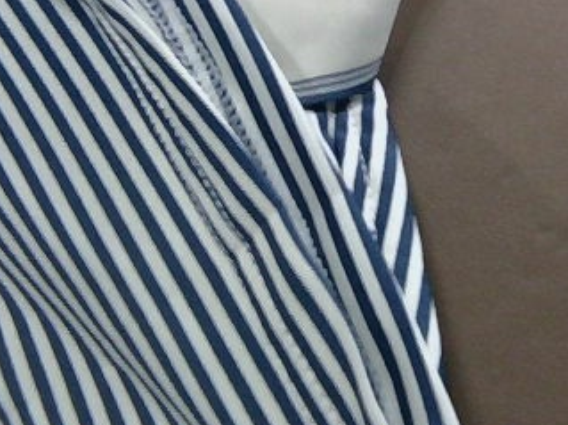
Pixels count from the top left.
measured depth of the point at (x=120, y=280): 0.20 m
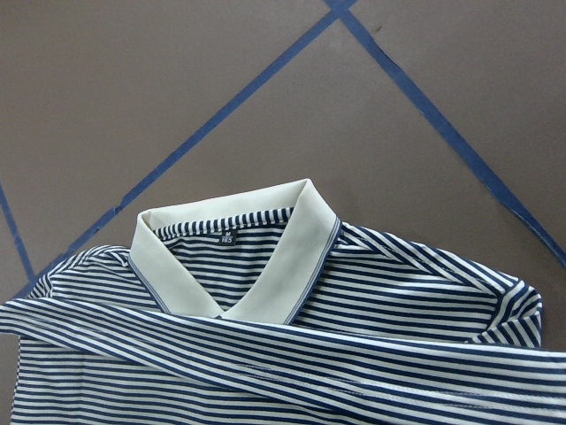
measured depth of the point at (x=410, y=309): 0.27 m
